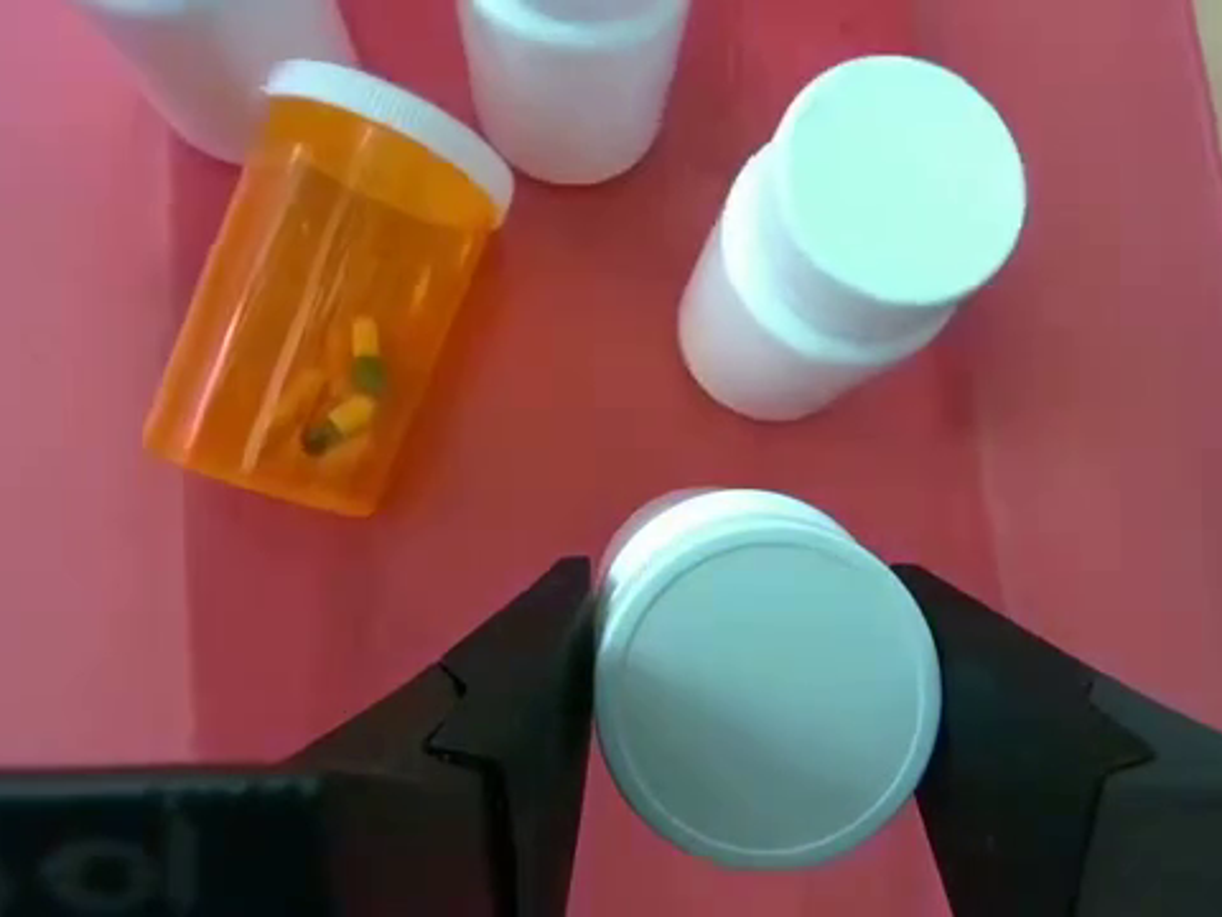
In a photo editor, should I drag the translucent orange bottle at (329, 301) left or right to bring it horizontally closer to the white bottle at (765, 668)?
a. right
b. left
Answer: a
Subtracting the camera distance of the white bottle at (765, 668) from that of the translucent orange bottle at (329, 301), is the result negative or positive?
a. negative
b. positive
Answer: b
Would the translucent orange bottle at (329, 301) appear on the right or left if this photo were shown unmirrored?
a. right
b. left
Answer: b
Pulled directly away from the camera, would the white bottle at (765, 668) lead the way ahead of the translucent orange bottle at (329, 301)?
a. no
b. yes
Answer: a
